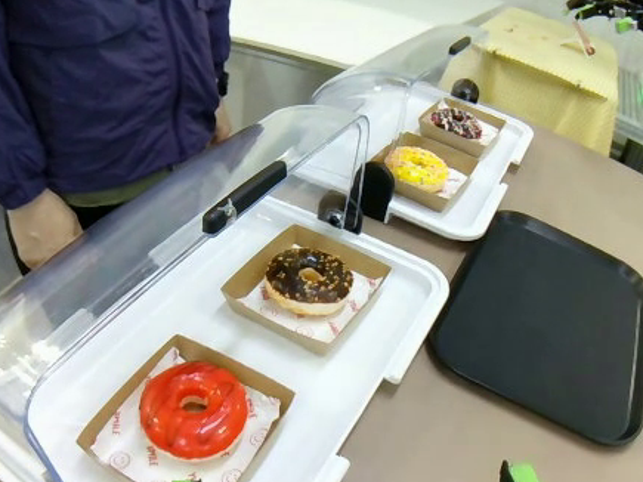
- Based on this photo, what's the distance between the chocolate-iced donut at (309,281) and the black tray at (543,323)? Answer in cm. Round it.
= 28
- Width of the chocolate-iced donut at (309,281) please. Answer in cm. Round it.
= 9
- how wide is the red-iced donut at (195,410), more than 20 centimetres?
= No
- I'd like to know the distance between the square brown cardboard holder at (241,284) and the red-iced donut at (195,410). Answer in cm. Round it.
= 17
